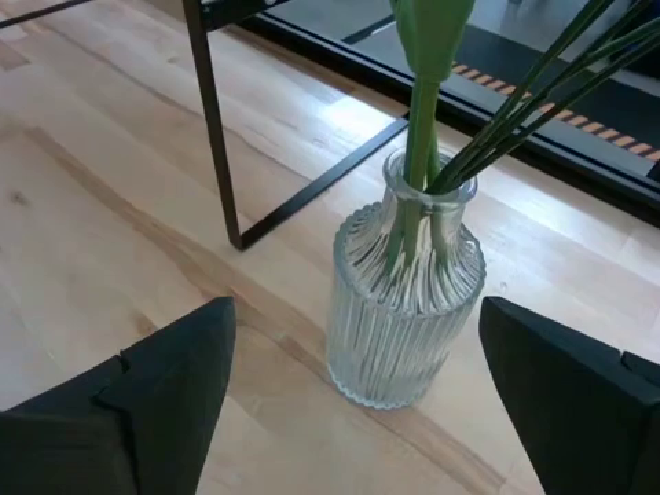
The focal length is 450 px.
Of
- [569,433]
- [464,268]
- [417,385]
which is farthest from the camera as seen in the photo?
[417,385]

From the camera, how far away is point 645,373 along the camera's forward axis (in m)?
0.066

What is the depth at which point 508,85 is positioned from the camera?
6.336 ft

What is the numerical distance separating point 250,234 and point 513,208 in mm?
181

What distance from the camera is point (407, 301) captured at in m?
0.159

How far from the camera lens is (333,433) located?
0.210 m

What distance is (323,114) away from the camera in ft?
1.234

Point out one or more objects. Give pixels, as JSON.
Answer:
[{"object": "ribbed glass vase", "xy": [406, 303]}]

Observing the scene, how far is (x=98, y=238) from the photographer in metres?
0.281

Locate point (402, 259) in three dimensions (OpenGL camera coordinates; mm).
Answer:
(25, -4, -156)

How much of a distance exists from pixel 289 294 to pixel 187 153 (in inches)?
5.99

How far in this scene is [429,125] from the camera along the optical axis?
123mm

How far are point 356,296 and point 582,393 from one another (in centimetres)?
9.9

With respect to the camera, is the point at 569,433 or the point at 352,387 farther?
the point at 352,387

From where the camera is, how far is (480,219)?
303mm

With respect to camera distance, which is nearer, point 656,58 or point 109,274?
point 109,274

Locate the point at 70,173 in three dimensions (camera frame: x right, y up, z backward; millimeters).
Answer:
(-187, 53, -319)

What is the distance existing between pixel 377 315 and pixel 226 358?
0.261ft
